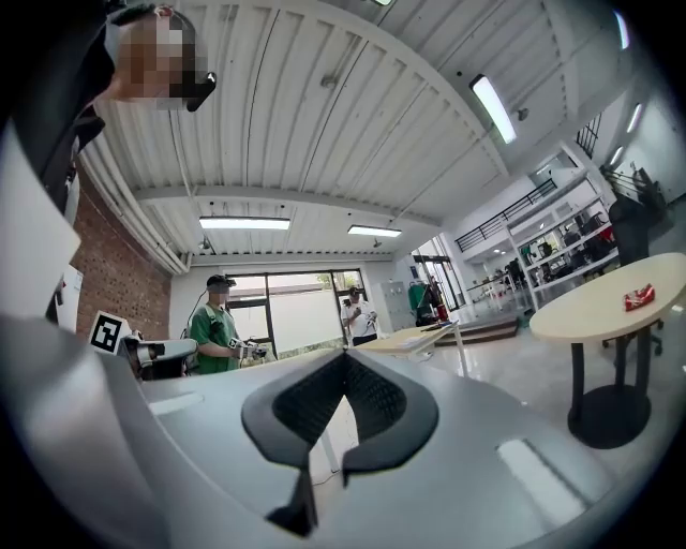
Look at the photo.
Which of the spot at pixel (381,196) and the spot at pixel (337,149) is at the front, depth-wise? The spot at pixel (337,149).
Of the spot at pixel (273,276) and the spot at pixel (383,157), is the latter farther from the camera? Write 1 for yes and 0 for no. 0
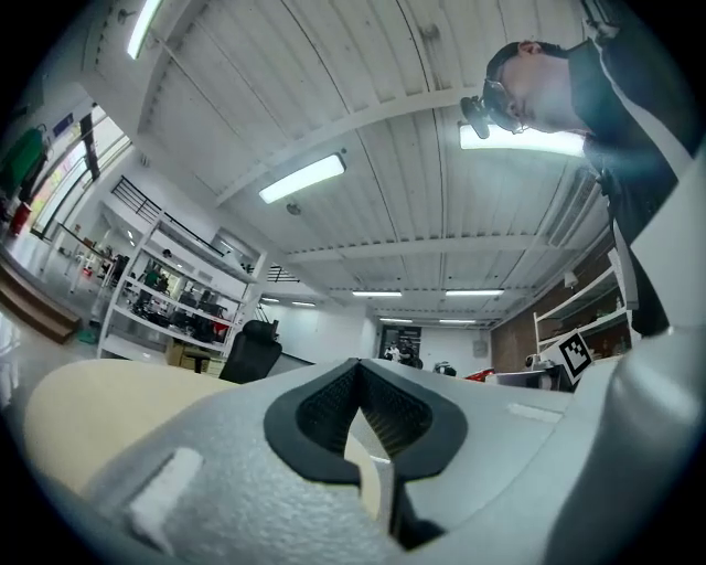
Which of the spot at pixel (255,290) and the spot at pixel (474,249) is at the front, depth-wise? The spot at pixel (474,249).
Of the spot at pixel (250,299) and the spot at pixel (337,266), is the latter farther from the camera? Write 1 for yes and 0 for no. 1
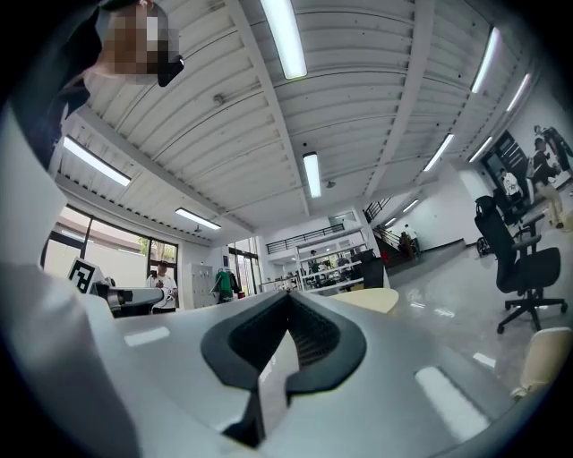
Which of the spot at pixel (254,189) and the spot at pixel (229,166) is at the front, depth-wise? The spot at pixel (229,166).
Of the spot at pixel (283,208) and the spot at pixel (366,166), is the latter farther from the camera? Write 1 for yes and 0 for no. 0
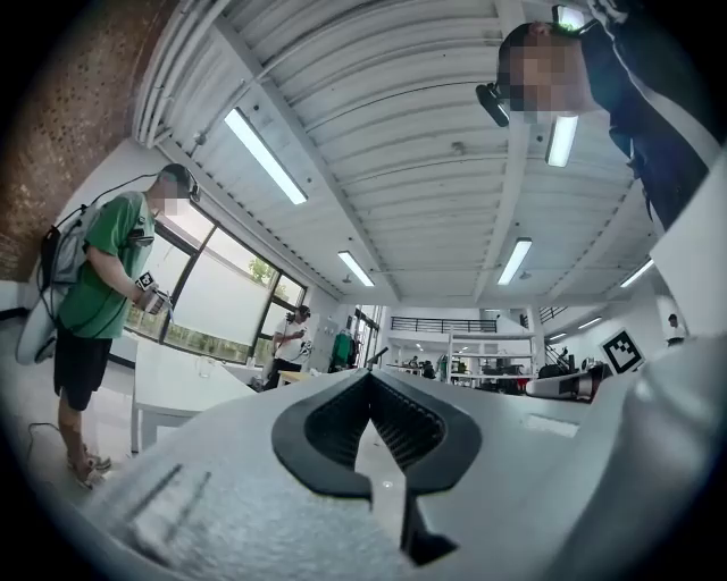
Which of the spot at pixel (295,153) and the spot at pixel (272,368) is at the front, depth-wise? The spot at pixel (295,153).
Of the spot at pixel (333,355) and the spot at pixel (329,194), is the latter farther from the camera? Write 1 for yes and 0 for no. 0
